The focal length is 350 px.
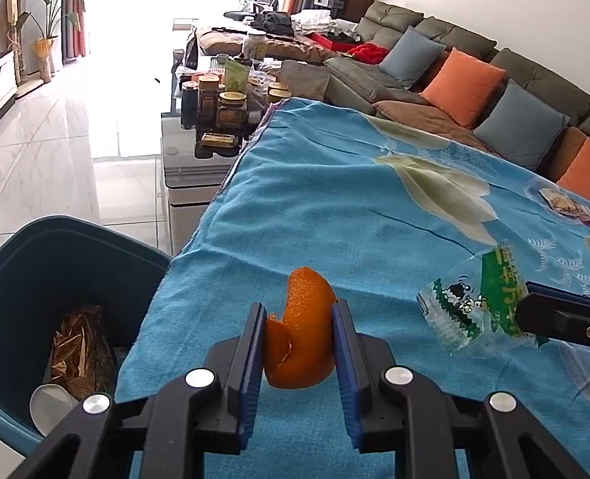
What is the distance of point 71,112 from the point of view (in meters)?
1.844

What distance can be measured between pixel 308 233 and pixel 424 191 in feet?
0.458

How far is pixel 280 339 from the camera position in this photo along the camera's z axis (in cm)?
11.1

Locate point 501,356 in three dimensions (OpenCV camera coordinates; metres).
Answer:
(0.139, 0.081, 0.194)

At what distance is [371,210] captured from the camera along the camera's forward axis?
286 millimetres

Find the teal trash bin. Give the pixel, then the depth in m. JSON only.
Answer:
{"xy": [7, 310], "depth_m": 0.235}

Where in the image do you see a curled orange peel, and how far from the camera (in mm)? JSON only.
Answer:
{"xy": [303, 339], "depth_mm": 110}

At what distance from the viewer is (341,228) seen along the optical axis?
0.855ft

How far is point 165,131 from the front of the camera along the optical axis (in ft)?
3.437

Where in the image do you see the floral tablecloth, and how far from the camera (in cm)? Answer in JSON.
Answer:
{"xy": [349, 220], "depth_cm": 27.1}

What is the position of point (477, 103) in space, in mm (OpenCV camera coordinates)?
(994, -733, 1596)

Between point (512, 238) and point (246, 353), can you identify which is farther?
point (512, 238)

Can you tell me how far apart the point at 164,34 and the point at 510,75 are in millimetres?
3969

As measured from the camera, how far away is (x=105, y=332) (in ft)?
1.056

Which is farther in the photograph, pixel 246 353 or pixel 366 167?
pixel 366 167

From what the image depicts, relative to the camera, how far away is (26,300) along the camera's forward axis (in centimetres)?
25.9

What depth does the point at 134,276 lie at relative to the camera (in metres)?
0.288

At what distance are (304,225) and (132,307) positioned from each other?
0.191 m

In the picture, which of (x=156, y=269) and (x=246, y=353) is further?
(x=156, y=269)

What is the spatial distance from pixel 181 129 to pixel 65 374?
958 mm
